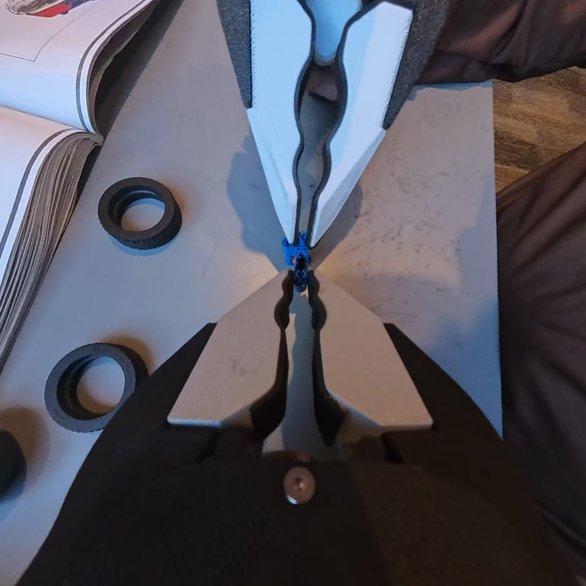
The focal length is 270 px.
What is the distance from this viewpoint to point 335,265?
0.181 meters

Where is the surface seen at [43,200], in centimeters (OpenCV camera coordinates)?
(-13.4, -5.0, 15.1)

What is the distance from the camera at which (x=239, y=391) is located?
0.235 ft

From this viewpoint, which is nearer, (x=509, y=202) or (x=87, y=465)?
(x=87, y=465)

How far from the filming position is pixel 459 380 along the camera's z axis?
0.558 feet

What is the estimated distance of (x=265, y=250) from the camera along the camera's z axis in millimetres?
179

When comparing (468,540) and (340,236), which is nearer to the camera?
(468,540)

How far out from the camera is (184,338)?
160mm

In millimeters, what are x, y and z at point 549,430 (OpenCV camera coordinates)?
(148, 78, 147)

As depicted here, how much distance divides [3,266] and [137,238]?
0.061 meters

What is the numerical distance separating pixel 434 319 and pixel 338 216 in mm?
97

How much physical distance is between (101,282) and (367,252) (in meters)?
0.169

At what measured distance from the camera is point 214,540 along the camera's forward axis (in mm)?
43

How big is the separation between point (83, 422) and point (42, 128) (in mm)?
162

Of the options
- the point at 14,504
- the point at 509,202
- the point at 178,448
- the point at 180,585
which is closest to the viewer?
the point at 180,585

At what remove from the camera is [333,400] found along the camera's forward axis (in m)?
0.069

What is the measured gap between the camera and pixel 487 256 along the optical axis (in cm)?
19.5

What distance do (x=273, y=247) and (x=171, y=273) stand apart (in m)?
0.066

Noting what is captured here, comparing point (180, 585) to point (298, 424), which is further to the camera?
point (298, 424)

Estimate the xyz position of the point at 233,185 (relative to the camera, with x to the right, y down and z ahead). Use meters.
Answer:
(-0.040, -0.074, 0.188)

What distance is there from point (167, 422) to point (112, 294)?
5.01 inches

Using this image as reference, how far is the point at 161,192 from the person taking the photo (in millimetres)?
166

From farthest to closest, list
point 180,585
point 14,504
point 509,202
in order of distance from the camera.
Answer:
point 509,202, point 14,504, point 180,585
